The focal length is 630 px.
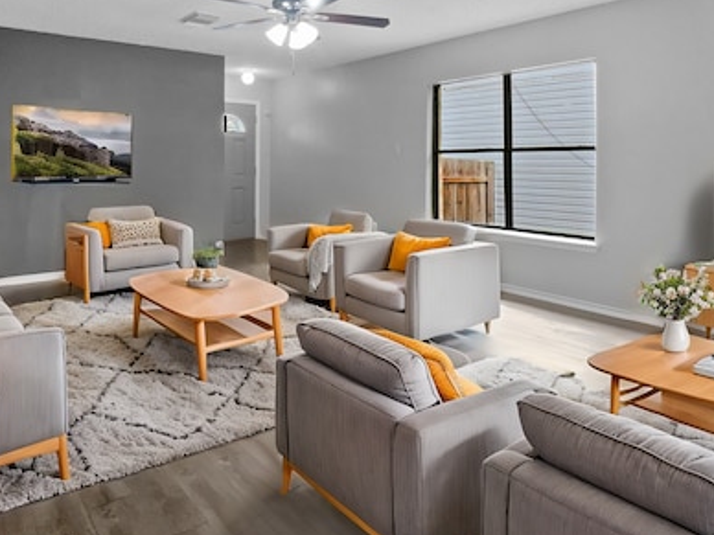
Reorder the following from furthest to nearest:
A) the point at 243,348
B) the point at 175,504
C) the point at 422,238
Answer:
1. the point at 422,238
2. the point at 243,348
3. the point at 175,504

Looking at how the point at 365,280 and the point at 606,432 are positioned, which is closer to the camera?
the point at 606,432

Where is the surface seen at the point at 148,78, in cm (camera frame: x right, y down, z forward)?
(-244, -221, 730)

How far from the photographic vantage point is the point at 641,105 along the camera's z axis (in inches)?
204

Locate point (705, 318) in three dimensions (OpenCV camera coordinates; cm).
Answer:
(244, 36, 445)

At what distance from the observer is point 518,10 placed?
5.53 metres

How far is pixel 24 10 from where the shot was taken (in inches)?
220

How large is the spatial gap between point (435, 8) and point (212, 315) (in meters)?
3.38

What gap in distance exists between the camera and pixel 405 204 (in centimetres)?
753

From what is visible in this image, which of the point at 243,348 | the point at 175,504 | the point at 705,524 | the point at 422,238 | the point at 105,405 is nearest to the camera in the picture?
the point at 705,524

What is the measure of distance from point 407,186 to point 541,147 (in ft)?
5.84

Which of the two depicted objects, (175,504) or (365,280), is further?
(365,280)

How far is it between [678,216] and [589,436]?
4183mm

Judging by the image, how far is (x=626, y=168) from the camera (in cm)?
535

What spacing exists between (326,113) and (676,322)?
6.37 metres

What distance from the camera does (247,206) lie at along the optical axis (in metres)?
10.1

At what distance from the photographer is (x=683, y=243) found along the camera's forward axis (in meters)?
4.99

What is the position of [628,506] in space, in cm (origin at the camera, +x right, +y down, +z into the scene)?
(58, 51, 135)

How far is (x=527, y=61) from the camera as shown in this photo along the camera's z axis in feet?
19.8

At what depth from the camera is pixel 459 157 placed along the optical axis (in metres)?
7.04

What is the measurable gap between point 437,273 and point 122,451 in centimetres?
241

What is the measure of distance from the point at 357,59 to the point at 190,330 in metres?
5.03

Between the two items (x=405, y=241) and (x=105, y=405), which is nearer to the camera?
(x=105, y=405)
